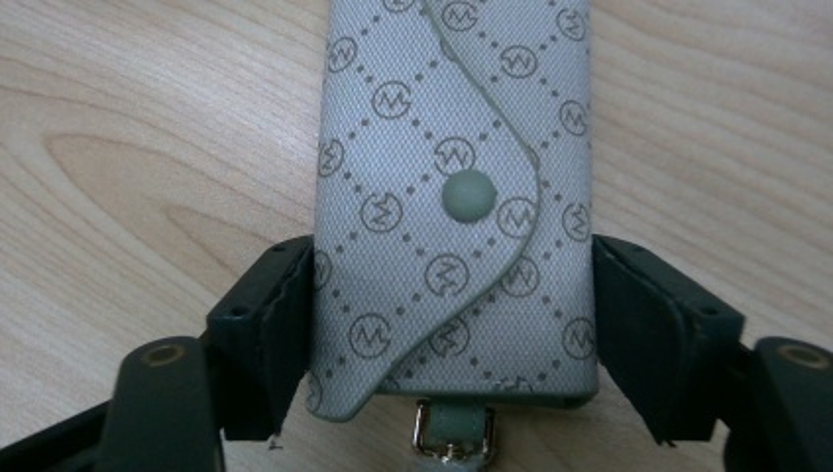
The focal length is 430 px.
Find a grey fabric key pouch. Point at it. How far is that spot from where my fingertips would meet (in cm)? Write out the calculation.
Where the fingertips would meet: pixel (449, 260), depth ≈ 11.2 cm
Grey fabric key pouch: pixel (454, 274), depth ≈ 7.6 cm
Ahead = object depth − fingertip depth = 7.6 − 11.2 = -3.6 cm
Right of the fingertips ≈ -0.2 cm
Down from the fingertips ≈ 0.0 cm
Distance = √(ahead² + right² + down²) = √((-3.6)² + (-0.2)² + 0.0²) = 3.6 cm
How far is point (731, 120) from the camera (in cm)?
11.5
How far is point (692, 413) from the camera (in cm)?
6.6
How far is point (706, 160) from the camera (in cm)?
11.4
